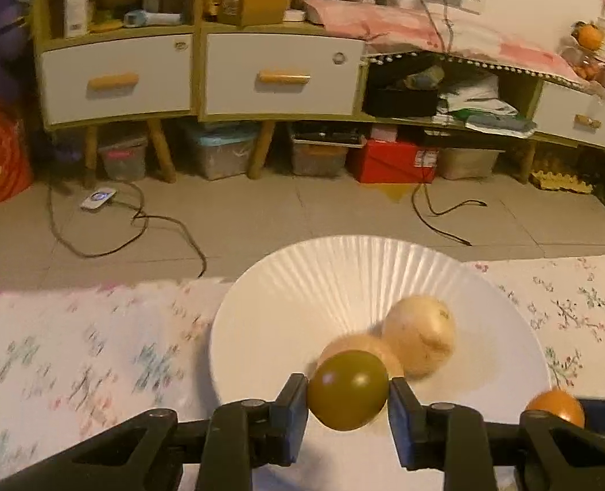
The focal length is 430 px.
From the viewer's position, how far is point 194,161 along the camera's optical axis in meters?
1.133

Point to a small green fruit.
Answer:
(347, 390)

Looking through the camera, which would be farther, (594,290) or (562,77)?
(562,77)

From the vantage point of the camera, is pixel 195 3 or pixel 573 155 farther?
pixel 573 155

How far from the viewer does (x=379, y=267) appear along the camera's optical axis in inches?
12.51

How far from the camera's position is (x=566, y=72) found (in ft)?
3.380

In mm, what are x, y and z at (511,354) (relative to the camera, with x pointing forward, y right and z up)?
(254, 139, -72)

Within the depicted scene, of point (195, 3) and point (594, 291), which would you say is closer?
point (594, 291)

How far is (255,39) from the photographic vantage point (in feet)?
2.873

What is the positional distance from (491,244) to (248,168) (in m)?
0.659

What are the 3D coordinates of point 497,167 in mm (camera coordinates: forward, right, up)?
(1360, 667, 285)

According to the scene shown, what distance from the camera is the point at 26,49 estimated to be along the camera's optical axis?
80.2cm

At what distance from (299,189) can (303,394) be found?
99.0 centimetres

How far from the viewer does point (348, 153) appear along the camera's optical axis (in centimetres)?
119.2

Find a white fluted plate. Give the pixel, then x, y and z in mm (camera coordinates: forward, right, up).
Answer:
(303, 285), at (298, 0, -28)

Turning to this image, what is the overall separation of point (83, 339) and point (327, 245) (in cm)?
19.2

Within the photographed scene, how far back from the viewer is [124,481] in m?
0.063

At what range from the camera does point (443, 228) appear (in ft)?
3.359

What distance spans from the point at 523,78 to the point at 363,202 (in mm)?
618
